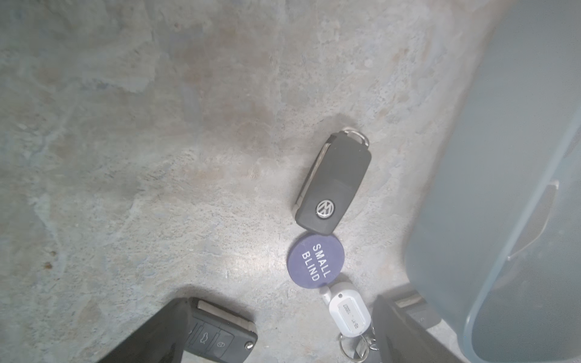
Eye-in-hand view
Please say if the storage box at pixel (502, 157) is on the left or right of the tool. Right
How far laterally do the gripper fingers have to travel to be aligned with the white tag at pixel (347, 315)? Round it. 0.05 meters right
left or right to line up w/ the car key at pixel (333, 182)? Right
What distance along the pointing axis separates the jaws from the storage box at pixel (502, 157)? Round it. 0.05 meters
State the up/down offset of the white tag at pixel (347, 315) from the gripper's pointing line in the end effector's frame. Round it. 0.08 meters down
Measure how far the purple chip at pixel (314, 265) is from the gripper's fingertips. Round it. 0.07 meters
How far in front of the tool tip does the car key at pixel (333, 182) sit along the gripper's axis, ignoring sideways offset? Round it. 0.06 meters
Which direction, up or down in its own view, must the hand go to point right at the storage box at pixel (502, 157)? Up
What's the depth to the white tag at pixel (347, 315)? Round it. 0.17 meters
